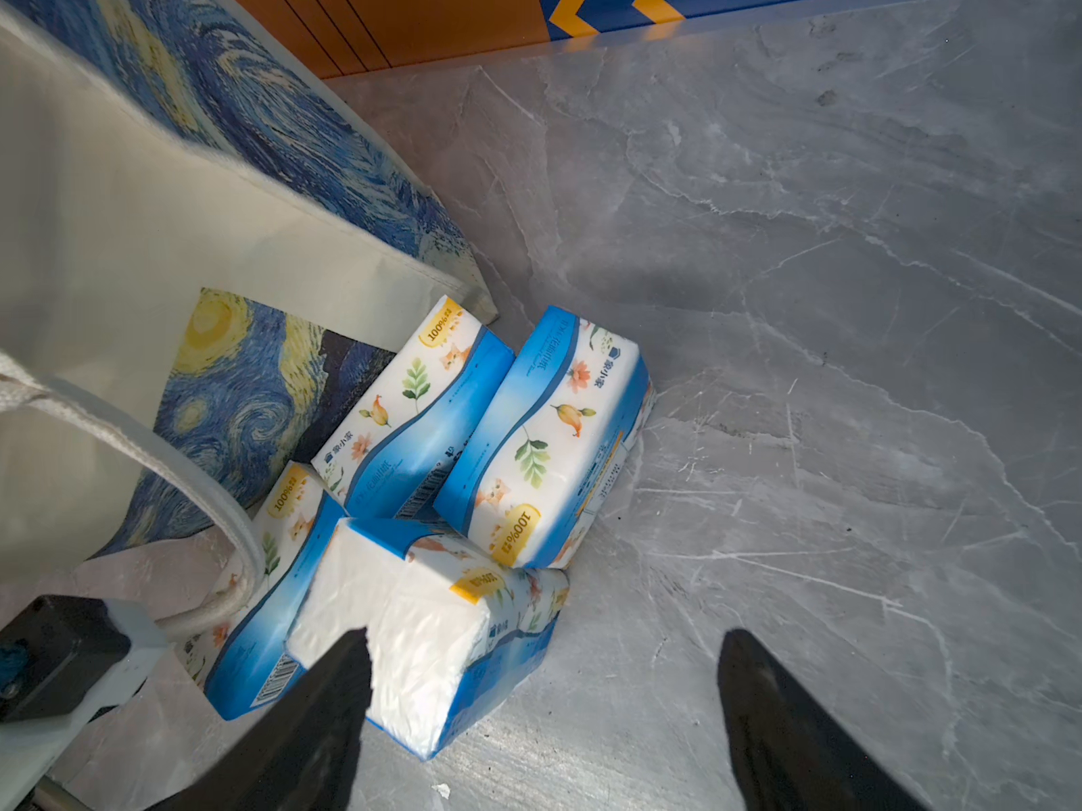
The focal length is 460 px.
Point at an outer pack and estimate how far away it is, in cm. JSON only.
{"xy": [542, 434], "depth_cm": 25.0}
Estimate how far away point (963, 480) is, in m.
0.259
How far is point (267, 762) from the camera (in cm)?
6.3
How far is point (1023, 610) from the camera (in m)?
0.238
